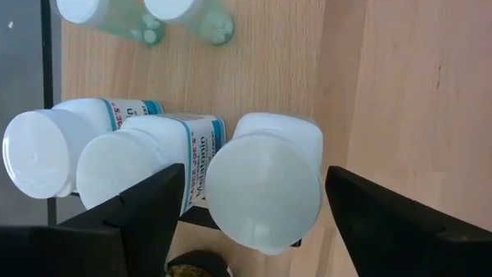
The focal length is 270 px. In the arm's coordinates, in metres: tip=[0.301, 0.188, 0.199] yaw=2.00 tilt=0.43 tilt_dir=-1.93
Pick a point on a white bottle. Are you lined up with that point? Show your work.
White bottle: at (267, 190)
Going straight down, the gripper lands at: (256, 178)
Error right in the picture ≈ 0.008 m
Error up in the picture ≈ 0.001 m
Picture right, in the arm's axes = (cos(yaw), sin(yaw)) = (cos(2.00), sin(2.00)) = (-0.416, 0.909)
Picture up, in the arm's axes = (-sin(yaw), cos(yaw)) = (-0.909, -0.416)
Move = error right × picture right + error up × picture up = 0.008 × (-0.416, 0.909) + 0.001 × (-0.909, -0.416) = (-0.004, 0.007) m
Goal = tip + move = (0.301, 0.188) + (-0.004, 0.007) = (0.297, 0.195) m
Length of the move = √((-0.004)² + 0.007²) = 0.008 m
Lined up (within 0.02 m)? 0.008 < 0.02, so yes
